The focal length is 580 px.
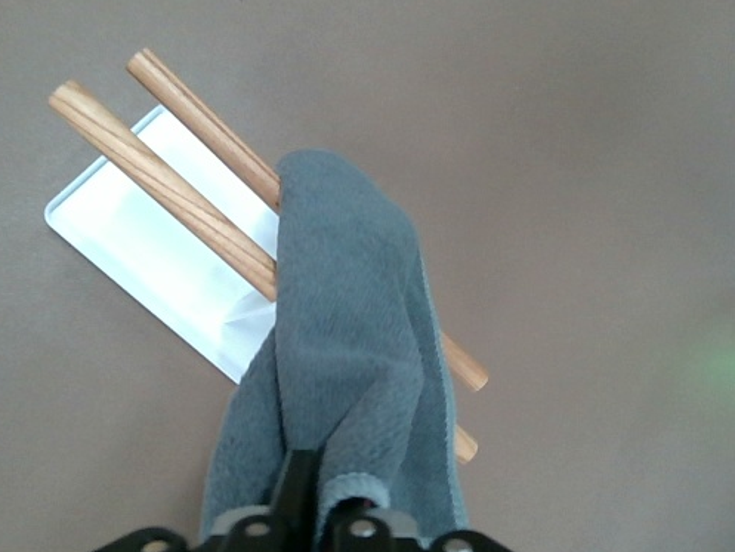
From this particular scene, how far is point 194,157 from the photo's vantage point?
0.362 meters

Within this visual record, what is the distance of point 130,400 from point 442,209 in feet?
0.815

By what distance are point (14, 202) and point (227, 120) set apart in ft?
0.443

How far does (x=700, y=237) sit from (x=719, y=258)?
30mm

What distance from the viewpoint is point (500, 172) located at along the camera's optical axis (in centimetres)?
45.1

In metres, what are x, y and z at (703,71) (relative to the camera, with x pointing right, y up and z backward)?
(0.327, 0.199, -0.553)

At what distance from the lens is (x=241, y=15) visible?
1.261 feet

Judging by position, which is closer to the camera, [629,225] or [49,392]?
[49,392]

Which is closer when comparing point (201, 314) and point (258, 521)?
point (258, 521)

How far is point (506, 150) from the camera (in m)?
0.455

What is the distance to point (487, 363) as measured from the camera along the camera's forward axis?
42.9cm

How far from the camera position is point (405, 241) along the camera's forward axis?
0.697 feet

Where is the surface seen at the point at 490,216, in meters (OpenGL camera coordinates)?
(0.095, 0.046, -0.444)

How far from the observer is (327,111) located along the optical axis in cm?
40.1

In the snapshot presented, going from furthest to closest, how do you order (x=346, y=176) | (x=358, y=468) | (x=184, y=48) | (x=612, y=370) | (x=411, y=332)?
(x=612, y=370), (x=184, y=48), (x=346, y=176), (x=411, y=332), (x=358, y=468)

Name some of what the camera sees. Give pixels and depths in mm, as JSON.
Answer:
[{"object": "rack", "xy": [204, 210], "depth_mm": 234}]

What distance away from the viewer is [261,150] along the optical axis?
380 mm

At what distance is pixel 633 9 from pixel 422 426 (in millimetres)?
510
